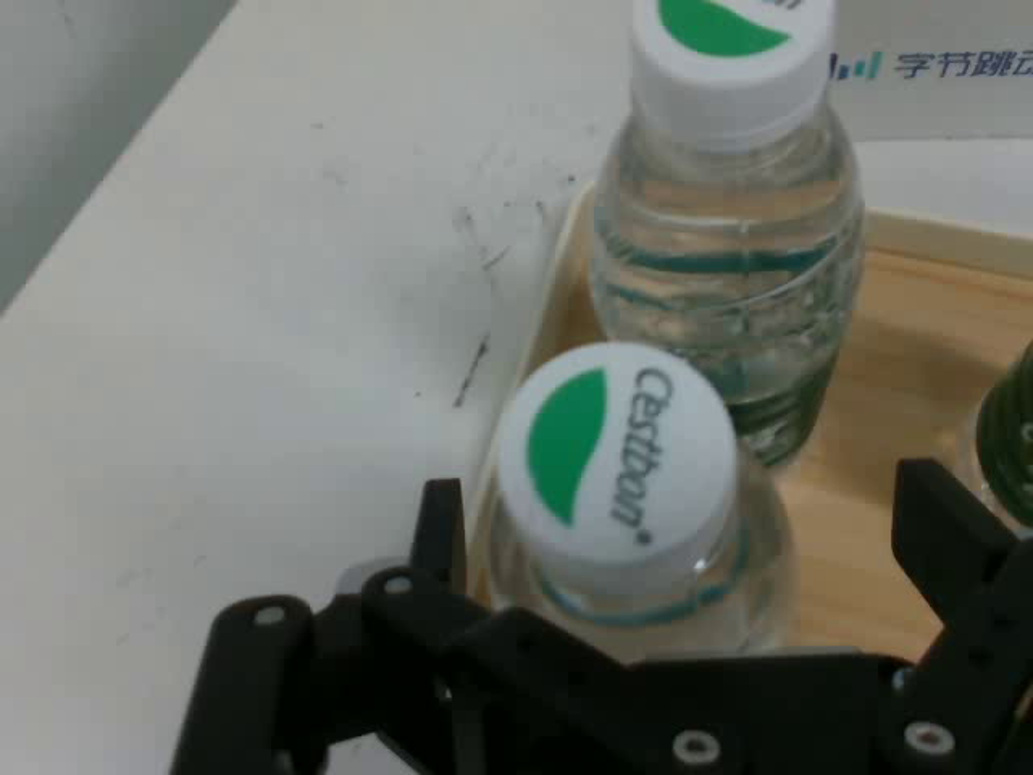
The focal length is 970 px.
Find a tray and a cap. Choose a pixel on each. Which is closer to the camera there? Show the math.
Tray: at (941, 326), depth ≈ 32.8 cm
Cap: at (618, 451), depth ≈ 12.7 cm
Comparison: 12.7 < 32.8
Closer to the camera: cap
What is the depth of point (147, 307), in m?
0.376
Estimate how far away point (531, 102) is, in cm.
39.1
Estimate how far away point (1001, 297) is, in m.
0.329
